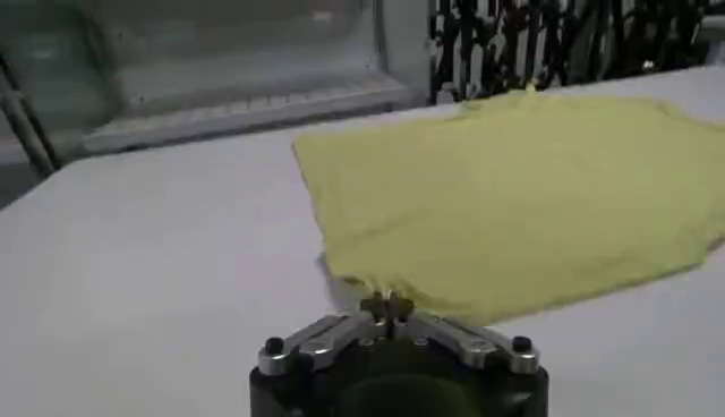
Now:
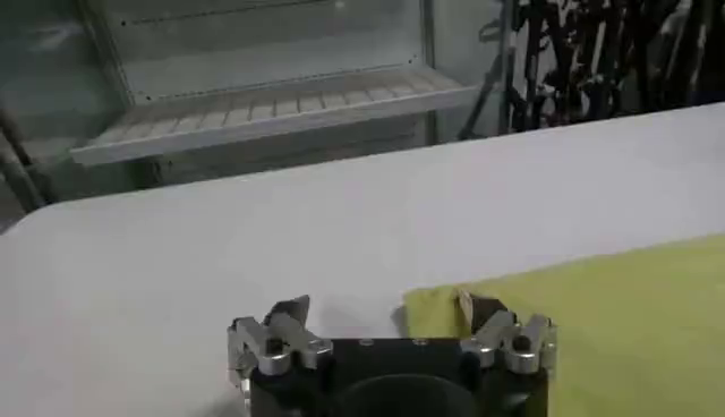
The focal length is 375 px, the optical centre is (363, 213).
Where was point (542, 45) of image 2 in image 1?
[473, 52]
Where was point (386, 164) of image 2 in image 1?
[315, 130]
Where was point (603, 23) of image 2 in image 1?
[523, 33]
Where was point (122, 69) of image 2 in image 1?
[119, 74]
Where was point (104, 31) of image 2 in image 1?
[104, 41]
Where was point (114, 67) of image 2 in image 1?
[112, 72]
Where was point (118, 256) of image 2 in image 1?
[136, 182]
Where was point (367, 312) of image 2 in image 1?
[281, 194]
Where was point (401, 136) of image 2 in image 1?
hidden
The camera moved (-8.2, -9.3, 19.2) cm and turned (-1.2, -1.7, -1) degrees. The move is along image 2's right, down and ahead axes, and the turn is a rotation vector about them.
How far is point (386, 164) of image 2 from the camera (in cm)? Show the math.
Same point in image 1: (315, 130)
Lens distortion: small
Without the rotation = (315, 130) rotated by (1.2, 1.7, 1) degrees = (328, 121)
Disparity in x = 328 - 386 = -58 px
Pixels from centre = 328 - 363 = -35 px
Depth = (focal length × move right - pixels from centre × move ahead) / disparity = (375 × (-8.2) - (-35) × 19.2) / (-58) = (-3075 - (-672)) / (-58) = -2403 / (-58) = 41.4 cm
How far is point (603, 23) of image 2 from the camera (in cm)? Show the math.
Same point in image 1: (523, 33)
Lens distortion: small
Without the rotation = (523, 33) rotated by (1.2, 1.7, 1) degrees = (541, 24)
Disparity in x = 541 - 603 = -62 px
Pixels from centre = 541 - 363 = 178 px
Depth = (focal length × move right - pixels from centre × move ahead) / disparity = (375 × (-8.2) - 178 × 19.2) / (-62) = (-3075 - 3417.6) / (-62) = -6492.6 / (-62) = 104.7 cm
